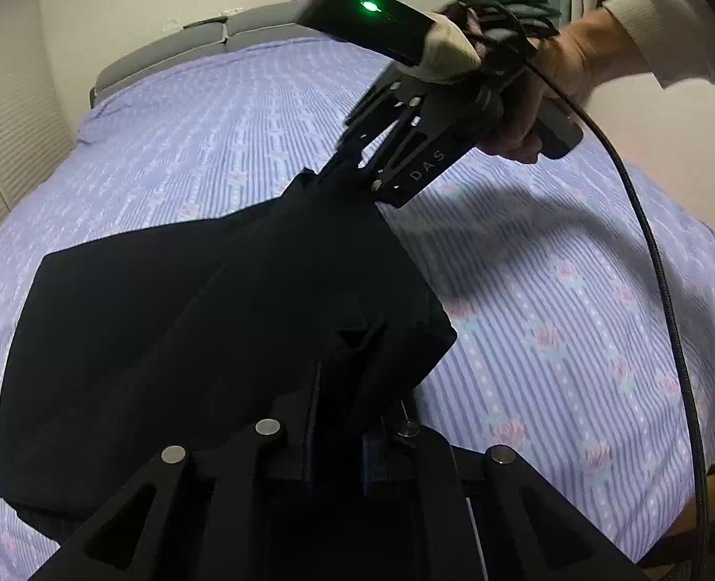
Query: Depth to the spot at pixel (315,59), please.
Result: 39.7 in
Query: Give the depth of the lavender striped bedsheet at (571,310) relative to the camera.
Result: 6.8 in
Query: How far away does the spot at pixel (172,457) sit from the point where this was shot?
Result: 2.3 in
Query: The spot at pixel (529,323) from the lavender striped bedsheet at (571,310), distance?
Result: 1.5 in
Query: What's the camera's distance to the spot at pixel (132,331)?
Result: 5.9 in
Query: Estimate the distance that separates the spot at pixel (575,293) and the spot at pixel (428,116).
Result: 6.2 in
Query: Estimate how far from the lens the spot at pixel (394,490) is.
Result: 2.5 in
